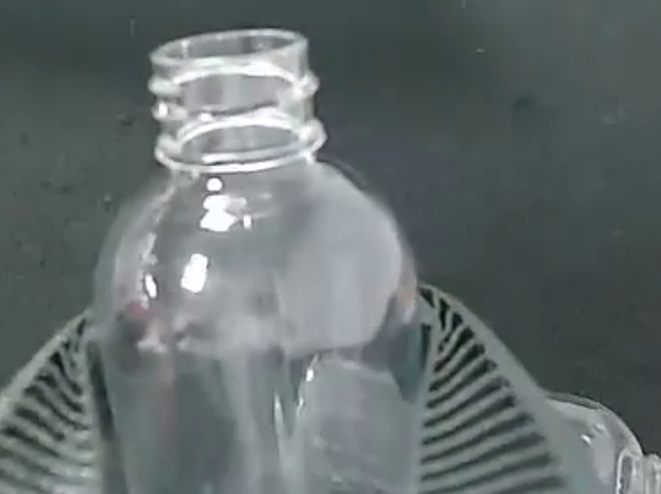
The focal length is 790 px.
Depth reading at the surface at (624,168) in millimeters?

320 mm

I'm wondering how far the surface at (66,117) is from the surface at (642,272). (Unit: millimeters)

247 mm

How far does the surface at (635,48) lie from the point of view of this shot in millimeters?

363 mm

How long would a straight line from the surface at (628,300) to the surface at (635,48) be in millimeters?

141 mm

